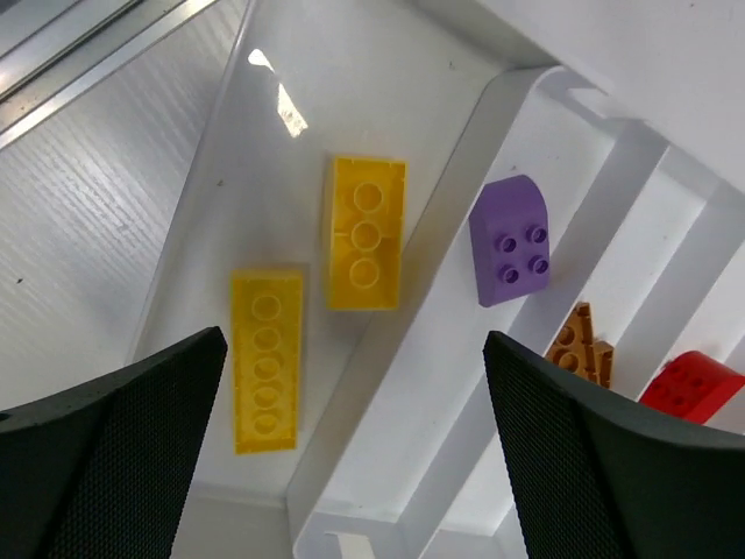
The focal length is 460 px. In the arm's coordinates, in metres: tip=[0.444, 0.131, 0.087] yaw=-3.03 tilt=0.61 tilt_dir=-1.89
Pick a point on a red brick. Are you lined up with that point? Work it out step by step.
Red brick: at (697, 384)
Going straight down, the gripper lands at: (323, 282)
Gap right in the image ≈ 0.232 m
Gap up in the image ≈ -0.084 m
Image right, in the arm's axes = (cos(yaw), sin(yaw)) = (cos(-3.03), sin(-3.03)) = (-0.994, -0.111)
Image up, in the arm's axes = (-sin(yaw), cos(yaw)) = (0.111, -0.994)
Move = gap right × image right + gap up × image up = 0.232 × (-0.994, -0.111) + (-0.084) × (0.111, -0.994) = (-0.240, 0.058) m
New position = tip + move = (0.444, 0.131) + (-0.240, 0.058) = (0.204, 0.189) m
Length of the move = √((-0.240)² + 0.058²) = 0.247 m
Lined up (within 0.02 m)? 0.247 ≥ 0.02, so no
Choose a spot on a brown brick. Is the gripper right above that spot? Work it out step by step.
Brown brick: at (577, 344)
Going straight down, the gripper lands at: (323, 282)
Gap right in the image ≈ 0.142 m
Gap up in the image ≈ -0.048 m
Image right, in the arm's axes = (cos(yaw), sin(yaw)) = (cos(-3.03), sin(-3.03)) = (-0.994, -0.111)
Image up, in the arm's axes = (-sin(yaw), cos(yaw)) = (0.111, -0.994)
Move = gap right × image right + gap up × image up = 0.142 × (-0.994, -0.111) + (-0.048) × (0.111, -0.994) = (-0.146, 0.032) m
New position = tip + move = (0.444, 0.131) + (-0.146, 0.032) = (0.298, 0.163) m
Length of the move = √((-0.146)² + 0.032²) = 0.149 m
Lined up (within 0.02 m)? 0.149 ≥ 0.02, so no
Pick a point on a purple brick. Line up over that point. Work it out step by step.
Purple brick: at (511, 241)
Going straight down, the gripper lands at: (323, 282)
Gap right in the image ≈ 0.090 m
Gap up in the image ≈ 0.014 m
Image right, in the arm's axes = (cos(yaw), sin(yaw)) = (cos(-3.03), sin(-3.03)) = (-0.994, -0.111)
Image up, in the arm's axes = (-sin(yaw), cos(yaw)) = (0.111, -0.994)
Move = gap right × image right + gap up × image up = 0.090 × (-0.994, -0.111) + 0.014 × (0.111, -0.994) = (-0.088, -0.024) m
New position = tip + move = (0.444, 0.131) + (-0.088, -0.024) = (0.356, 0.107) m
Length of the move = √((-0.088)² + (-0.024)²) = 0.091 m
Already lined up (within 0.02 m)? 0.091 ≥ 0.02, so no
